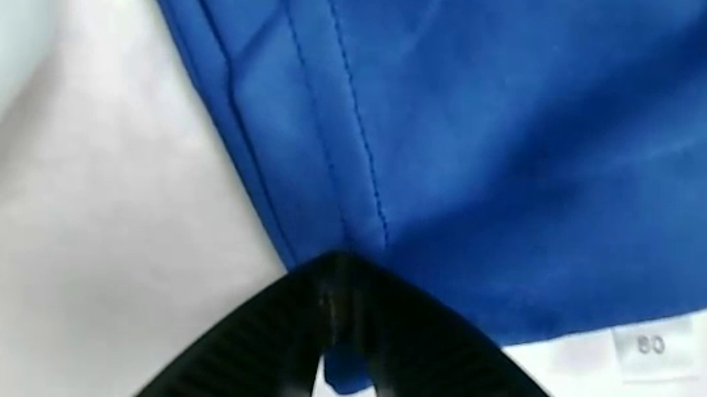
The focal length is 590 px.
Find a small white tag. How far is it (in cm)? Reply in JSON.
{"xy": [657, 350], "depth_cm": 13.5}
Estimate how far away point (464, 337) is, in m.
0.096
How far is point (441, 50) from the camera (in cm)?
12.0
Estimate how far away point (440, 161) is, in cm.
12.4
